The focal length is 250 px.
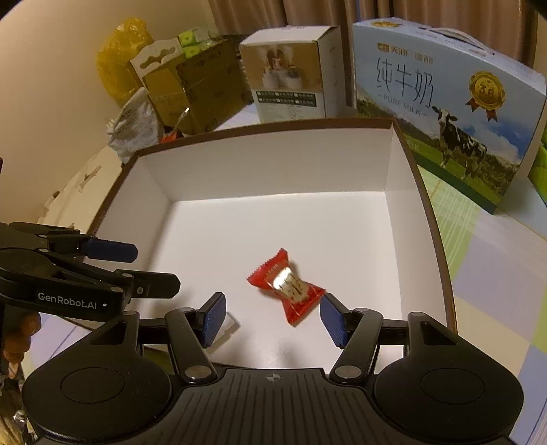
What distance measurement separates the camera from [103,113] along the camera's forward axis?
1.197 m

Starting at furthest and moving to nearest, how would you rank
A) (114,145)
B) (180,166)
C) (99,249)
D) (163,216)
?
(114,145) > (163,216) > (180,166) > (99,249)

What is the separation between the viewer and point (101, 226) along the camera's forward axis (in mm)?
256

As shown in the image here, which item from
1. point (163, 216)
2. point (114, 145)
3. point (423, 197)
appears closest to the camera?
point (423, 197)

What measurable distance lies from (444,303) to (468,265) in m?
0.167

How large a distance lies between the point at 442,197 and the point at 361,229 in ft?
0.462

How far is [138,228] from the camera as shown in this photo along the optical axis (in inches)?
12.71

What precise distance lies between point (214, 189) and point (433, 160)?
32.7 cm

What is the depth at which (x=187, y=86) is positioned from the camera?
35.23 inches

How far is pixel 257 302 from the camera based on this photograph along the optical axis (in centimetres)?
27.7

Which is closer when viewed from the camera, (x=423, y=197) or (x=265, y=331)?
(x=423, y=197)

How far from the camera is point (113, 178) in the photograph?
41.66 inches

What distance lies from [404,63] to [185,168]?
0.331 metres

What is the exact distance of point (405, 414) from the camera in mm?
39

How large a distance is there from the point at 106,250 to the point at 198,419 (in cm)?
22.0

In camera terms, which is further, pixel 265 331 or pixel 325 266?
pixel 325 266

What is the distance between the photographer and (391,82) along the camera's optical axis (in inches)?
11.06

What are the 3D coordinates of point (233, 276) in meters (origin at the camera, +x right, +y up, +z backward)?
(-0.047, -0.048, -0.302)

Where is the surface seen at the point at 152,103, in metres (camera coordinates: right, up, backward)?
(-0.548, 0.610, -0.965)

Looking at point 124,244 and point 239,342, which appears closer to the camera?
point 124,244

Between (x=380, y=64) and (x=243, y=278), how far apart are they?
34.1 centimetres

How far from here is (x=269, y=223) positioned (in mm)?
335

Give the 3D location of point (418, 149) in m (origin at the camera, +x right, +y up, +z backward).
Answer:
(0.219, 0.130, -0.322)
